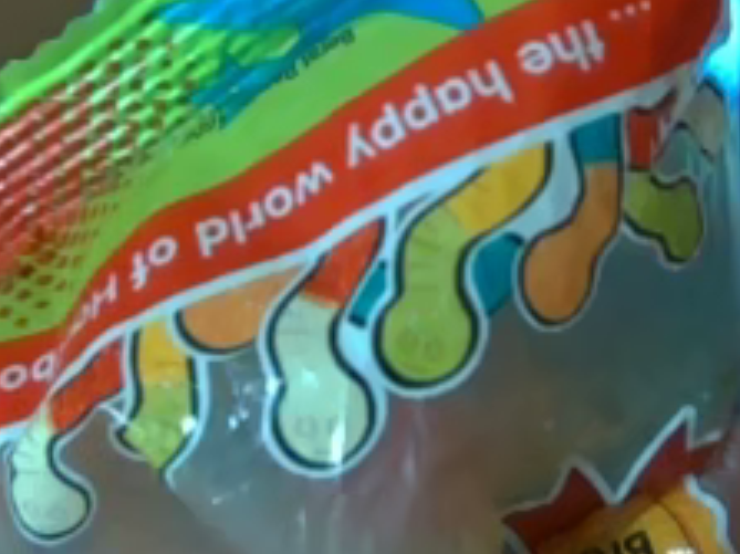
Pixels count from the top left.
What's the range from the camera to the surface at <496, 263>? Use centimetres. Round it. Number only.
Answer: 9
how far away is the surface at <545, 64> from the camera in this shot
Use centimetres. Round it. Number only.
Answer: 9
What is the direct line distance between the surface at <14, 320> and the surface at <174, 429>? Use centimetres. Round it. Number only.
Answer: 2
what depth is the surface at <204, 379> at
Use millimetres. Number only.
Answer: 88
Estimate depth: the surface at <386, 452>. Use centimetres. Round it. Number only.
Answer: 8
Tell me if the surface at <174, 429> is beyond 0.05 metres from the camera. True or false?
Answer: True
